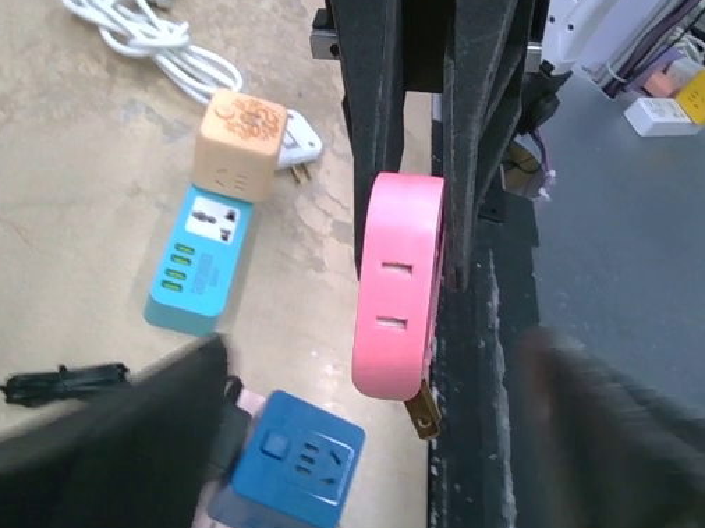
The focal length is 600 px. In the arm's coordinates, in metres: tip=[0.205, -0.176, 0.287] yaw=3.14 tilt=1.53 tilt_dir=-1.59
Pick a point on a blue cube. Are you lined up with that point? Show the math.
Blue cube: pixel (283, 498)
Where the gripper would land, going straight down: (385, 340)
Error right in the image ≈ 0.019 m, ignoring height (the point only appears left of the landing spot because of the viewpoint)
Error up in the image ≈ 0.015 m, ignoring height (the point only appears below the landing spot because of the viewpoint)
Image right, in the arm's axes = (cos(yaw), sin(yaw)) = (cos(3.14), sin(3.14)) = (-1.000, 0.002)
Image up, in the arm's axes = (-sin(yaw), cos(yaw)) = (-0.002, -1.000)
Move = error right × image right + error up × image up = 0.019 × (-1.000, 0.002) + 0.015 × (-0.002, -1.000) = (-0.019, -0.015) m
New position = tip + move = (0.205, -0.176) + (-0.019, -0.015) = (0.186, -0.191) m
Distance to move = √((-0.019)² + (-0.015)²) = 0.024 m
Lined up (within 0.02 m)? 0.024 ≥ 0.02, so no
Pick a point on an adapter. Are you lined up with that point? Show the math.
Adapter: pixel (201, 257)
Where the gripper would land, going straight down: (385, 340)
Error right in the image ≈ -0.050 m
Error up in the image ≈ 0.183 m
Image right, in the arm's axes = (cos(yaw), sin(yaw)) = (cos(3.14), sin(3.14)) = (-1.000, 0.002)
Image up, in the arm's axes = (-sin(yaw), cos(yaw)) = (-0.002, -1.000)
Move = error right × image right + error up × image up = -0.050 × (-1.000, 0.002) + 0.183 × (-0.002, -1.000) = (0.050, -0.183) m
New position = tip + move = (0.205, -0.176) + (0.050, -0.183) = (0.255, -0.359) m
Distance to move = √(0.050² + (-0.183)²) = 0.190 m
Lined up (within 0.02 m)? 0.190 ≥ 0.02, so no
